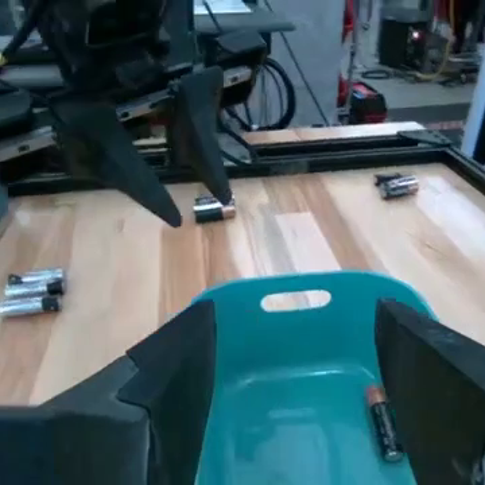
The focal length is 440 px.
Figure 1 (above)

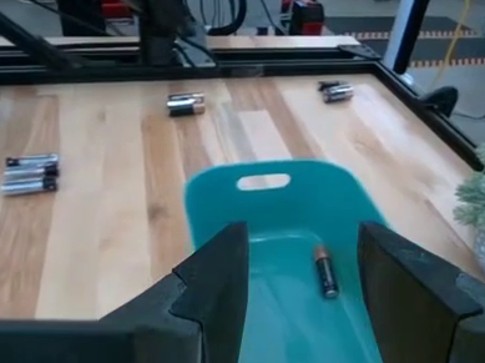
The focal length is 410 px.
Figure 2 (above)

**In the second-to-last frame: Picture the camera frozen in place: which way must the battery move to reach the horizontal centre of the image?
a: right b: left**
a: right

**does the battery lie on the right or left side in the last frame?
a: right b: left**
b: left

